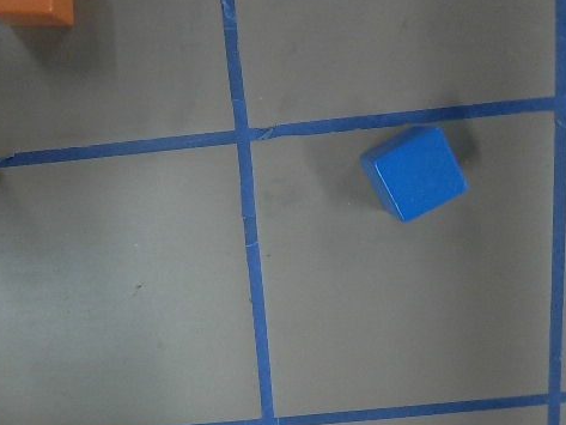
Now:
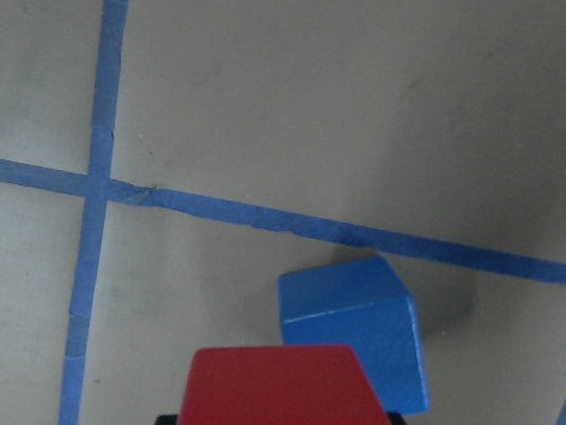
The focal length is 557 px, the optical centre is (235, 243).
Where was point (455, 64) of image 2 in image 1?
[423, 6]
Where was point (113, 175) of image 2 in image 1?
[250, 125]
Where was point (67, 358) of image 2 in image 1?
[247, 246]
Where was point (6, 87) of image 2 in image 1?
[180, 93]
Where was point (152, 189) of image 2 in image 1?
[274, 127]
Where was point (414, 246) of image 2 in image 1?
[432, 115]
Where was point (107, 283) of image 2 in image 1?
[260, 191]
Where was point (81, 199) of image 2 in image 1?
[235, 145]
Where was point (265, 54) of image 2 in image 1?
[318, 32]
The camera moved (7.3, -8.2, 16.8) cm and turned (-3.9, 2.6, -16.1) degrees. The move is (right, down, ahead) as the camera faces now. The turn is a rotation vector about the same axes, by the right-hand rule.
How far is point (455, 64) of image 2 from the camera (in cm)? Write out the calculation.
Match in image 1: (423, 6)
Lens distortion: small
Corrected for the turn = (423, 6) rotated by (3.9, -2.6, 16.1) degrees = (464, 24)
Shift in y = 24 − 64 = -40 px
Pixels from centre = 24 − 243 = -219 px
Depth = (focal length × move down − pixels from centre × move ahead) / shift = (557 × (-8.2) − (-219) × 16.8) / (-40) = (-4567.4 − (-3679.2)) / (-40) = -888.2 / (-40) = 22.2 cm
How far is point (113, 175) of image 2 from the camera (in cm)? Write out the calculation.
Match in image 1: (250, 125)
Lens distortion: small
Corrected for the turn = (250, 125) rotated by (3.9, -2.6, 16.1) degrees = (263, 91)
Shift in x = 263 − 113 = 150 px
Pixels from centre = 263 − 235 = 28 px
Depth = (focal length × move right − pixels from centre × move ahead) / shift = (557 × 7.3 − 28 × 16.8) / 150 = (4066.1 − 470.4) / 150 = 3595.7 / 150 = 24.0 cm
